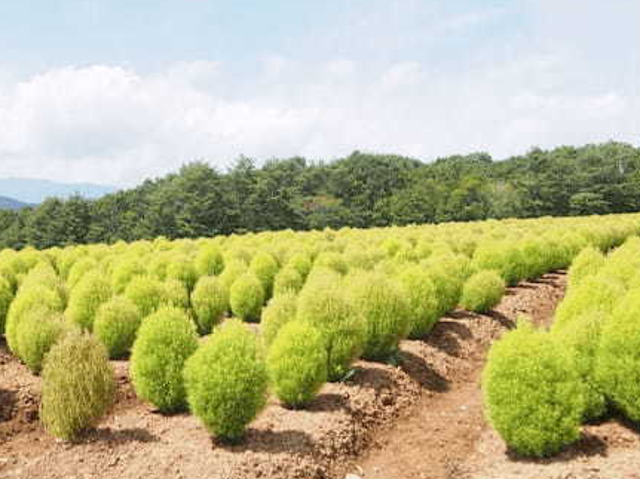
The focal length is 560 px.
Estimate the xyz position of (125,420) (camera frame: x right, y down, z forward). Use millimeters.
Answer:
(-2449, 2277, 7021)

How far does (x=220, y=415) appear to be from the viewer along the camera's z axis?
608 centimetres

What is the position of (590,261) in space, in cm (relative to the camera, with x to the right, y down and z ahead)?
(598, 49, 1276)

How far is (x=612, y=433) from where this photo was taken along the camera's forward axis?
616cm

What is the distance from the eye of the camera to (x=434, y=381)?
9.19 m

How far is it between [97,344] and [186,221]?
2071 inches

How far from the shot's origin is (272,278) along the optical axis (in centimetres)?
1467

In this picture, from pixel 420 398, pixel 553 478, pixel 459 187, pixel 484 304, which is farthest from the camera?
pixel 459 187

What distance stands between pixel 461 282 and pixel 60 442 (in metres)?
9.08

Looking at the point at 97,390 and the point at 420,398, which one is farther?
the point at 420,398

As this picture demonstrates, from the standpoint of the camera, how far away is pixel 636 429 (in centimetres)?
624

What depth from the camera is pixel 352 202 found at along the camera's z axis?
76226mm

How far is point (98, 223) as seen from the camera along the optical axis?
66.6 metres

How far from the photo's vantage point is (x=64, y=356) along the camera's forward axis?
6.43 m

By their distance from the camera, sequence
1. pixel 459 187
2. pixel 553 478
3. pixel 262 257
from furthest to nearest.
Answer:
pixel 459 187 > pixel 262 257 > pixel 553 478

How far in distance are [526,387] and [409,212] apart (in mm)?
63956

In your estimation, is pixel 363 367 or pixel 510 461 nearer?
pixel 510 461

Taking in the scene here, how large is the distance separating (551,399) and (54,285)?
10.1m

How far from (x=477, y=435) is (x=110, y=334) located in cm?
601

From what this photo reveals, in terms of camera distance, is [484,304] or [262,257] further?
[262,257]

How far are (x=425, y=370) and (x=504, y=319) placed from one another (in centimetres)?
418

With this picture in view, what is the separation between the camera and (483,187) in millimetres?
75341

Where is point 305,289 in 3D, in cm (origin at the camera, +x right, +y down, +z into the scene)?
(-23, 76, 848)
